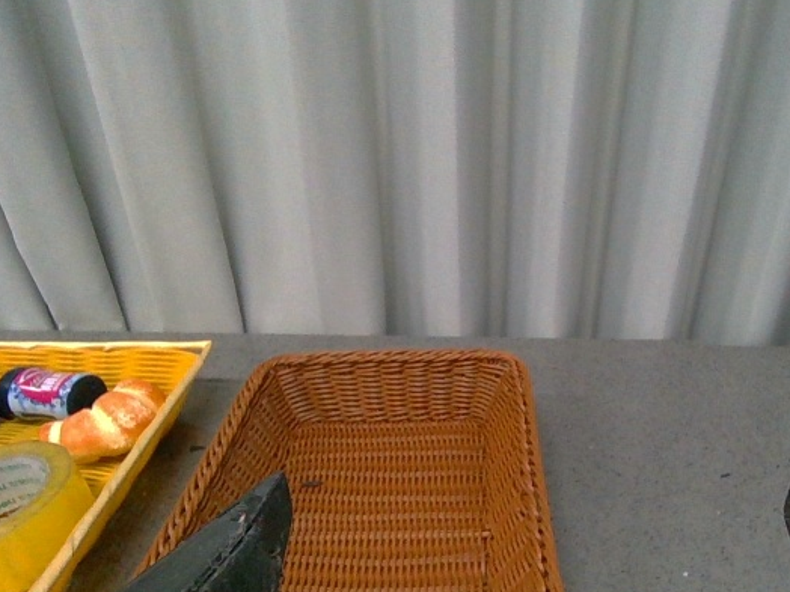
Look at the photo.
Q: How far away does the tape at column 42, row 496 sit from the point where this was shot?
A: 39.3 cm
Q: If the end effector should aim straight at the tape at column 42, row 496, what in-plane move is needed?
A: Left by 29.6 cm and down by 20.9 cm
